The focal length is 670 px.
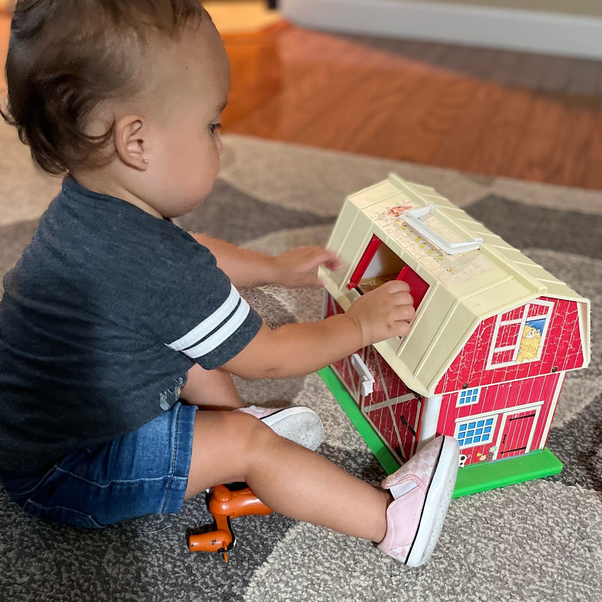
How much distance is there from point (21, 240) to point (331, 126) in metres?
0.93

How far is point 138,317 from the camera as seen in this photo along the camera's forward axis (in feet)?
2.01

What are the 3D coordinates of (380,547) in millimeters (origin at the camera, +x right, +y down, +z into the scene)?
(80, 249, 682)

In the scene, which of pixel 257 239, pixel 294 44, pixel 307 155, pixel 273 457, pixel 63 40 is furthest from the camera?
pixel 294 44

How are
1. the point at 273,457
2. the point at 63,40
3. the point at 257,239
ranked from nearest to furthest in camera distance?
the point at 63,40
the point at 273,457
the point at 257,239

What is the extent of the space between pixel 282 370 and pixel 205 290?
0.41ft

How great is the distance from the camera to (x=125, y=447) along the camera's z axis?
0.66 m

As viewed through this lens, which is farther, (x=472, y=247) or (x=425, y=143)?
(x=425, y=143)

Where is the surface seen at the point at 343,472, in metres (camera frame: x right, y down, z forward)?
(0.04, 0.18, 0.69)

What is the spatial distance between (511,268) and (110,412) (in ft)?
1.39

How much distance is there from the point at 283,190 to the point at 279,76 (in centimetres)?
86

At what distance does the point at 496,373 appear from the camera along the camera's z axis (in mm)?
704

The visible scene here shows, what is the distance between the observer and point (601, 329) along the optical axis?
1047 millimetres

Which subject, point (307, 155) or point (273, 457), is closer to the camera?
point (273, 457)

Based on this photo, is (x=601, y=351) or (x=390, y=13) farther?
(x=390, y=13)

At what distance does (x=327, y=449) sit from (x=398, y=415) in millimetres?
103

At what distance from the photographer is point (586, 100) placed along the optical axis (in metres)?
2.06

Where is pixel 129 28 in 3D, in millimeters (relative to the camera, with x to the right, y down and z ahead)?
(-138, -219, 542)

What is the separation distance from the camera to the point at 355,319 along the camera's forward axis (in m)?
0.72

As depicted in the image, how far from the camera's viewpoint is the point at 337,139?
1.76 meters

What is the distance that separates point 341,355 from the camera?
0.70 m

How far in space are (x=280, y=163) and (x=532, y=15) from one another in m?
1.39

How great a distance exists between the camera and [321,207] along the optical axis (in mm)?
1398
